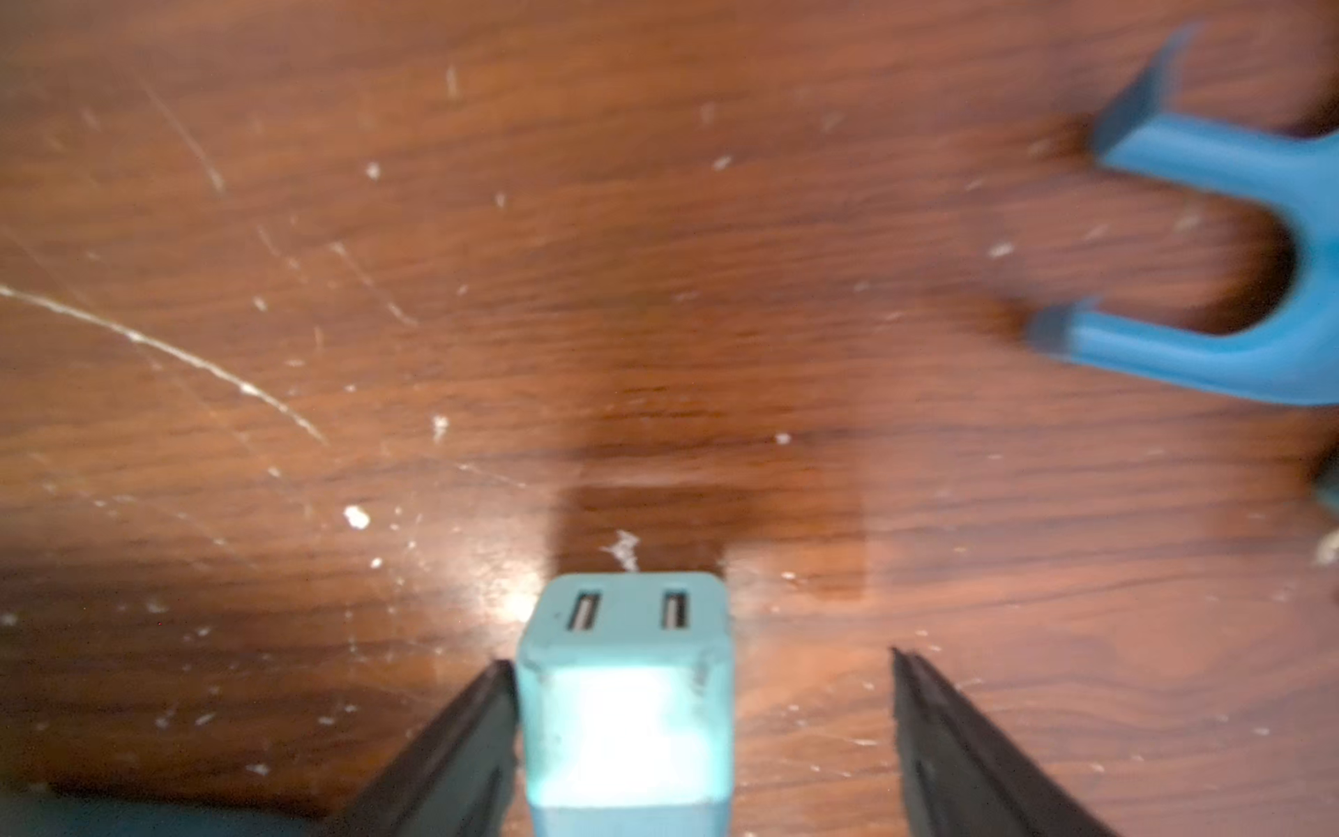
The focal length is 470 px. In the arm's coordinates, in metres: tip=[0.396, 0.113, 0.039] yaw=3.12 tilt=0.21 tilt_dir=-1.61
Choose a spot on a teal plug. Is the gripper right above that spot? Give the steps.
Teal plug: at (625, 655)
Where the gripper would land: (704, 692)
Offset right in the image ≈ -0.014 m
Offset up in the image ≈ 0.019 m
Image right, in the arm's axes = (cos(yaw), sin(yaw)) = (cos(3.12), sin(3.12)) = (-1.000, 0.022)
Image up, in the arm's axes = (-sin(yaw), cos(yaw)) = (-0.022, -1.000)
Move = offset right × image right + offset up × image up = -0.014 × (-1.000, 0.022) + 0.019 × (-0.022, -1.000) = (0.014, -0.019) m
Target = tip + move = (0.396, 0.113) + (0.014, -0.019) = (0.410, 0.094) m
Distance to move = √(0.014² + (-0.019)²) = 0.024 m
Lined up (within 0.02 m)? 0.024 ≥ 0.02, so no
